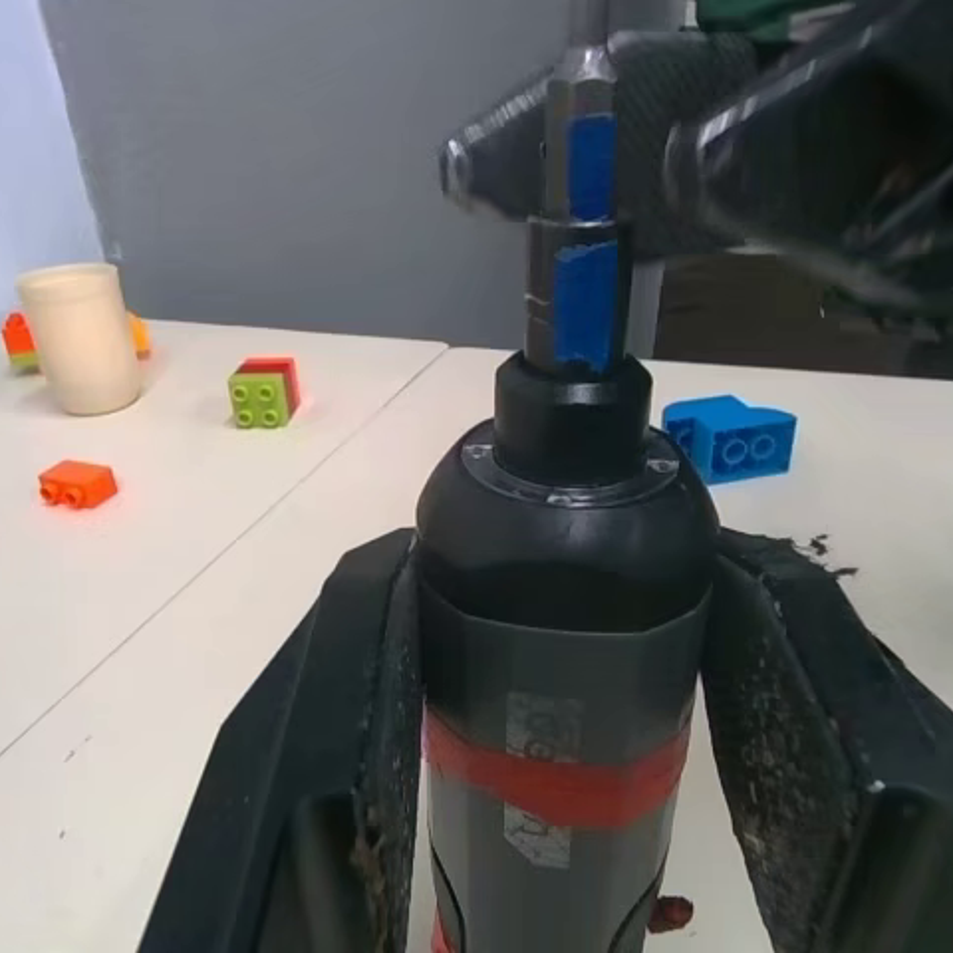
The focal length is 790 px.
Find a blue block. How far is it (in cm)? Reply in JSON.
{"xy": [735, 441], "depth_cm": 38.8}
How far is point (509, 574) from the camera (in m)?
0.076
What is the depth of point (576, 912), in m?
0.095
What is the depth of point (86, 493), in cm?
39.9
